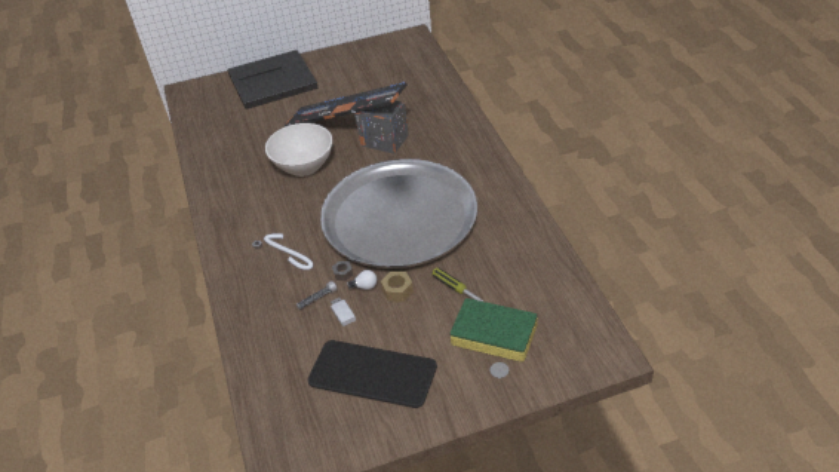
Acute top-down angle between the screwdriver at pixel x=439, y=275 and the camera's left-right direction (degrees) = 45°
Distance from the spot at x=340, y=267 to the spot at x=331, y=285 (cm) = 4.4cm
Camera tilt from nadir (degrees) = 46°
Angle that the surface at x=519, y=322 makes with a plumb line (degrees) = 90°
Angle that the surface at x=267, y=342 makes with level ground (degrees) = 0°
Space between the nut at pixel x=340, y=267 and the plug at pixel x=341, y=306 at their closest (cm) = 3.7cm
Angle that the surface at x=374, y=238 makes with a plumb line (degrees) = 90°
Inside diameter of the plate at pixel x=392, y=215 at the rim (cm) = 23.4cm
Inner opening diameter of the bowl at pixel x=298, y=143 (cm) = 10.2cm
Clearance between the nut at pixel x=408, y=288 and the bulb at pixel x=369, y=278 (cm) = 0.9cm
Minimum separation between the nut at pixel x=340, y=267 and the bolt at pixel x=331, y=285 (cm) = 1.2cm
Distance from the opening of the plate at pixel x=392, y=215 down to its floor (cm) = 1.6cm
